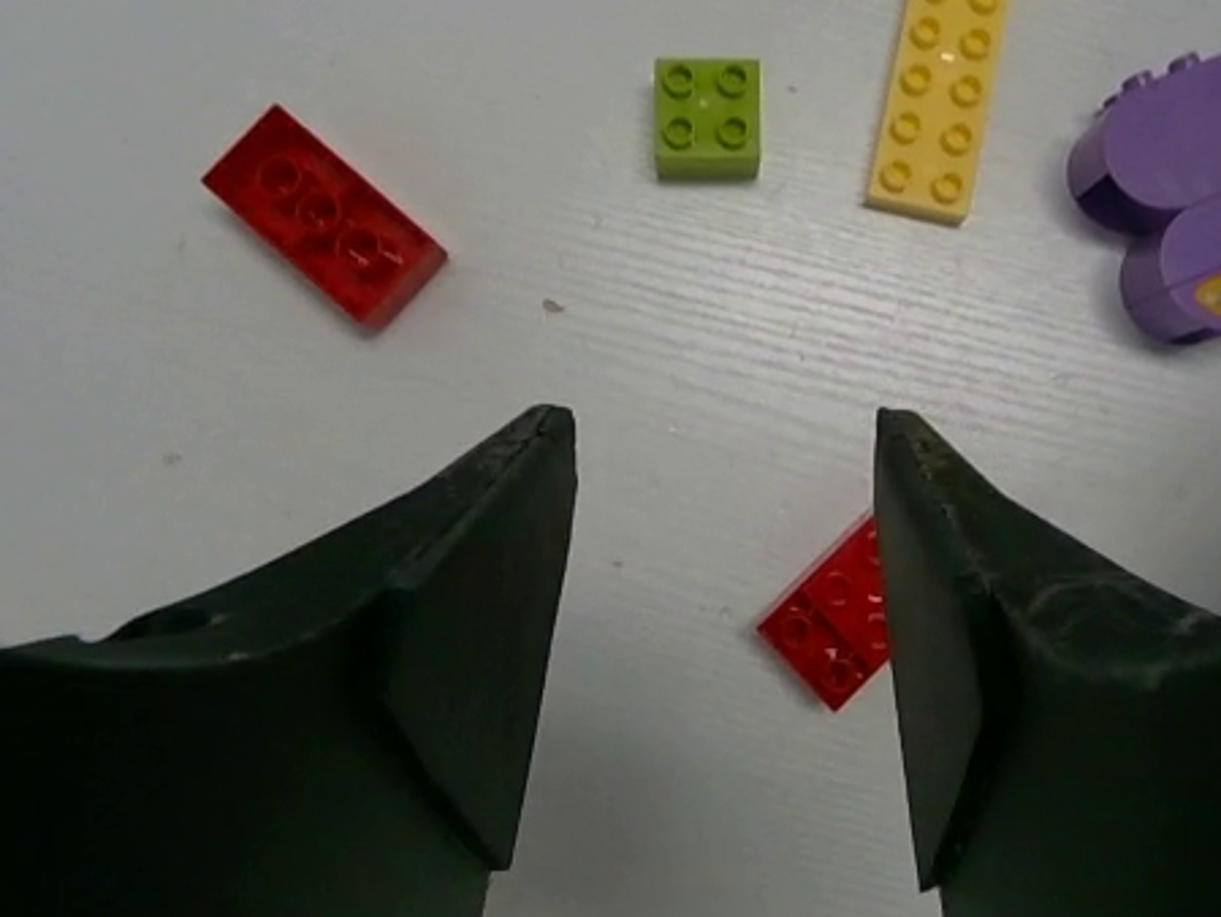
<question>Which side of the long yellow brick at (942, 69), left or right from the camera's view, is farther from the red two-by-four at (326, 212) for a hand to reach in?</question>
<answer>right</answer>
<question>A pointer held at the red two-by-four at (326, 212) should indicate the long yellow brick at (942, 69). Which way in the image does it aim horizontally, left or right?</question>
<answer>right</answer>
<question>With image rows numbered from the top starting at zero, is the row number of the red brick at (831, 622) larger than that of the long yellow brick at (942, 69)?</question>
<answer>yes</answer>
